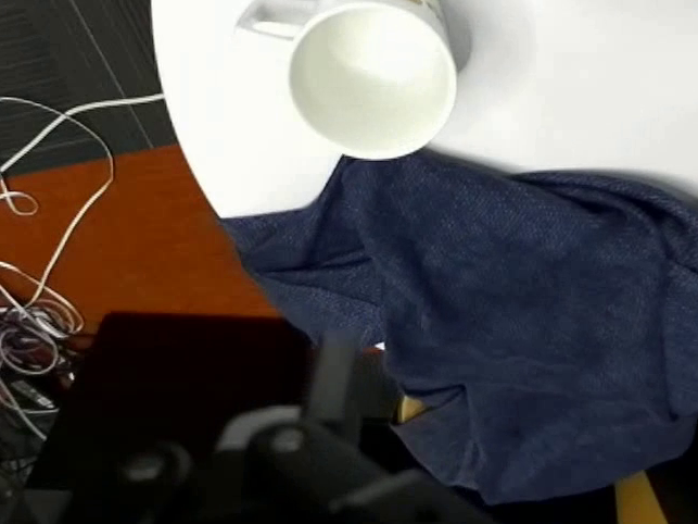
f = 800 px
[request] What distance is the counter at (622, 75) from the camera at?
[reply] Around 51.0 cm.
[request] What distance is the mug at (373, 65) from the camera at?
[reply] The mug at (373, 65) sits about 51.8 cm away.
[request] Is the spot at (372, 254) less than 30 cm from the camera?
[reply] no
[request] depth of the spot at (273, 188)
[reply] Somewhere near 58.7 cm.
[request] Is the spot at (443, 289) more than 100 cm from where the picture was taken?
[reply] no
